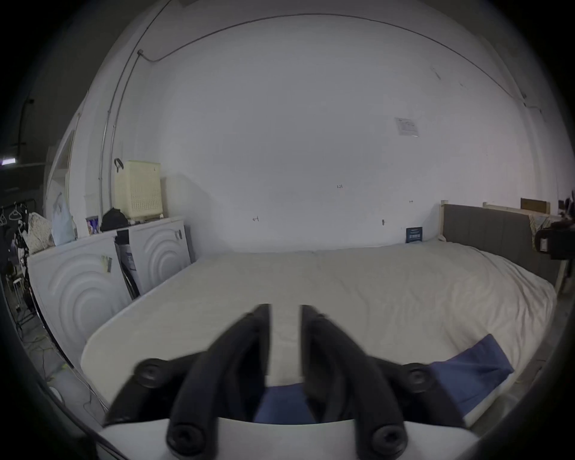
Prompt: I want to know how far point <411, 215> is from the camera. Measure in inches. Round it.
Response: 45 in

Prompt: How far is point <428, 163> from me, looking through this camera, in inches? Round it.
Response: 42 in

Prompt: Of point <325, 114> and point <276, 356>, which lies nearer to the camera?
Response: point <276, 356>

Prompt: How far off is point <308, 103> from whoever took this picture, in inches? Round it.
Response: 43 in

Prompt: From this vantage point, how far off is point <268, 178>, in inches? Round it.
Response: 48 in

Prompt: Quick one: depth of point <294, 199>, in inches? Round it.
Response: 49 in

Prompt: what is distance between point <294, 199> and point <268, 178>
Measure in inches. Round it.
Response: 10 in

